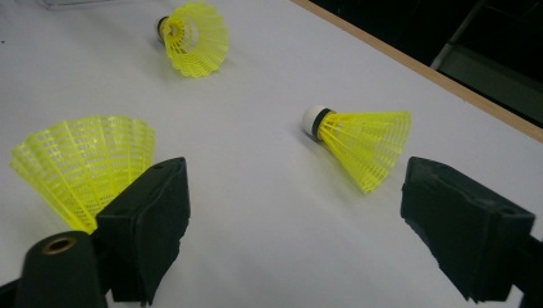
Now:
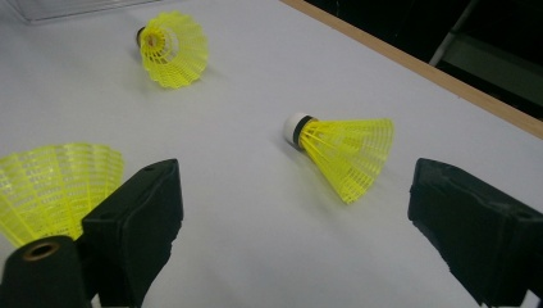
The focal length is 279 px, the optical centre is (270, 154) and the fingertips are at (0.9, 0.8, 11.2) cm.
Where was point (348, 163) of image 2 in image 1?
[365, 155]
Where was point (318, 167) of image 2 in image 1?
[337, 158]
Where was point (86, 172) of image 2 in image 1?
[127, 145]
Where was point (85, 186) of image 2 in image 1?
[126, 158]
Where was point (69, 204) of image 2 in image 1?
[113, 175]
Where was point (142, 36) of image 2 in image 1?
[165, 25]
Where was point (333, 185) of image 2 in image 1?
[351, 175]
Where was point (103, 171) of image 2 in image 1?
[141, 146]
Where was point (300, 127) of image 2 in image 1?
[319, 119]
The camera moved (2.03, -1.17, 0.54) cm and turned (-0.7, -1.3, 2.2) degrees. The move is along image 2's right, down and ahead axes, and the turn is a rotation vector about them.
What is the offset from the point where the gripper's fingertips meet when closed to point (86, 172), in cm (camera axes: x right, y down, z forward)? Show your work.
Match in image 1: (127, 145)
Lens distortion: small
With the camera's turn undone = (127, 145) rotated by (0.7, 1.3, -2.2) degrees = (135, 147)
Disparity in x = 135 − 86 = 49 px
Pixels from centre = 135 − 270 = -135 px
Depth = (focal length × move right − pixels from centre × move ahead) / disparity = (279 × 2.03 − (-135) × 0.54) / 49 = (566.37 − (-72.9)) / 49 = 639.27 / 49 = 13.0 cm
Right of the camera = (x − centre x) × depth / focal length = (86 − 270) × 13.0 / 279 = -8.6 cm
Down from the camera = (y − centre y) × depth / focal length = (172 − 154) × 13.0 / 279 = 0.8 cm
From the fingertips = (right, down, depth) − fingertips = (-8.6, 0.8, 13.0) − (0.9, 0.8, 11.2) = (-9.5, 0.0, 1.8) cm
Would closing now pinch that exact spot? no
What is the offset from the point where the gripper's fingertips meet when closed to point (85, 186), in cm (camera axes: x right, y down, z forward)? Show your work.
Match in image 1: (126, 158)
Lens distortion: small
With the camera's turn undone = (126, 158) rotated by (0.7, 1.3, -2.2) degrees = (134, 160)
Disparity in x = 134 − 85 = 49 px
Pixels from centre = 134 − 270 = -136 px
Depth = (focal length × move right − pixels from centre × move ahead) / disparity = (279 × 2.03 − (-136) × 0.54) / 49 = (566.37 − (-73.44)) / 49 = 639.81 / 49 = 13.1 cm
Right of the camera = (x − centre x) × depth / focal length = (85 − 270) × 13.1 / 279 = -8.7 cm
Down from the camera = (y − centre y) × depth / focal length = (186 − 154) × 13.1 / 279 = 1.5 cm
From the fingertips = (right, down, depth) − fingertips = (-8.7, 1.5, 13.1) − (0.9, 0.8, 11.2) = (-9.6, 0.7, 1.9) cm
Would closing now pinch that exact spot? no
